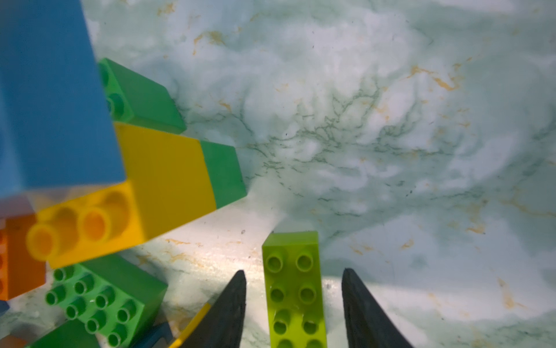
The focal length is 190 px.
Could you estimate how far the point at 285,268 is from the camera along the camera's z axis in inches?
3.59

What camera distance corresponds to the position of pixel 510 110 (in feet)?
0.35

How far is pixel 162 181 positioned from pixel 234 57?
0.314 ft

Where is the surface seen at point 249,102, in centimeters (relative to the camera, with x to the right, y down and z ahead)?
(-2.5, -4.1, 12.5)

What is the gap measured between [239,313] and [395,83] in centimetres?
13.7

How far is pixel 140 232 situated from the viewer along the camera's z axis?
0.05 meters

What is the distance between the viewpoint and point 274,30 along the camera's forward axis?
122 millimetres

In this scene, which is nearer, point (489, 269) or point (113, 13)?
point (489, 269)

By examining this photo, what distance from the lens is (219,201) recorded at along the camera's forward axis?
0.09m

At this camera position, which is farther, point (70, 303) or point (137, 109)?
point (70, 303)

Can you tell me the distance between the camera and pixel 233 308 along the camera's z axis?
0.232 feet

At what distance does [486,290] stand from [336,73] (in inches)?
5.76

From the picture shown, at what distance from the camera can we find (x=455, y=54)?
0.361ft

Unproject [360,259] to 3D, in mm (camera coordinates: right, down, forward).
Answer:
(44, 51, 119)

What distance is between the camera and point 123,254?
13.9 centimetres

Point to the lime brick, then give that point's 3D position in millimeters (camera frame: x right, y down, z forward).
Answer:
(293, 301), at (2, 56, 90)

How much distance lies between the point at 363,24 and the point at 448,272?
0.477 ft

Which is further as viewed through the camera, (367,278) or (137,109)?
(367,278)
